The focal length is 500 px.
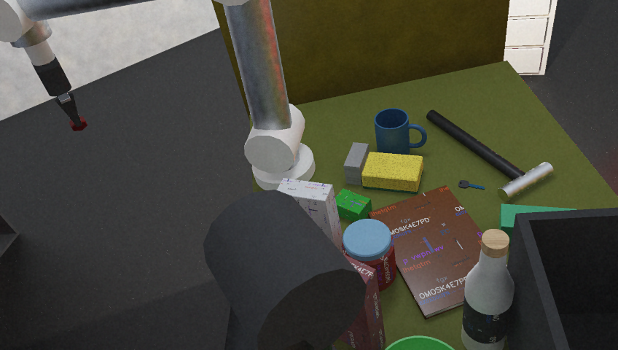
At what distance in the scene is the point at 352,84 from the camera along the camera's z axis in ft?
4.178

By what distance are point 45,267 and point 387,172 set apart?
4.926 feet

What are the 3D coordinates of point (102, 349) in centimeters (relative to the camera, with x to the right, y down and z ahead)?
(-65.1, 55.0, 157.8)

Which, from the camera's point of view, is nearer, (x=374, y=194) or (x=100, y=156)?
(x=374, y=194)

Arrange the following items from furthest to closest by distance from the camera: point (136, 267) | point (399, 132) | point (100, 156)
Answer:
point (100, 156), point (136, 267), point (399, 132)

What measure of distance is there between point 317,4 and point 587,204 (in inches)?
26.90

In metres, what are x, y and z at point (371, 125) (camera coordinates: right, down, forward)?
(0.141, -0.113, 1.137)

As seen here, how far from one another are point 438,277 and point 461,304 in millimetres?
54

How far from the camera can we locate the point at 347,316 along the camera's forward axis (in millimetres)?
436

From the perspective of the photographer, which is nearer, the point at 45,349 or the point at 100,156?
the point at 45,349

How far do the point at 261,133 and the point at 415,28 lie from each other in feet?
1.646

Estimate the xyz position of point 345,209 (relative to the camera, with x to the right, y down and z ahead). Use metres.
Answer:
(0.068, 0.064, 0.925)

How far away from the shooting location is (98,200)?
2105 millimetres

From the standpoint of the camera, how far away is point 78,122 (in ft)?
3.436

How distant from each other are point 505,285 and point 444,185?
1.168ft

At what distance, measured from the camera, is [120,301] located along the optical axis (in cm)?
170.2

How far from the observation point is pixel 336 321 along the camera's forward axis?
0.432 meters

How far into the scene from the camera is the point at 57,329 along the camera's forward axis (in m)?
1.662

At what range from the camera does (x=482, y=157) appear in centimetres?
98.7

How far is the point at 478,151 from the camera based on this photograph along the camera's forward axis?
3.245 feet

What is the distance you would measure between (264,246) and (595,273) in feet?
1.618

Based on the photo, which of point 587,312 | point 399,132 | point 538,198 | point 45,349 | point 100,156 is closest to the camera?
point 587,312

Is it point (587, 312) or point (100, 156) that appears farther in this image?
point (100, 156)
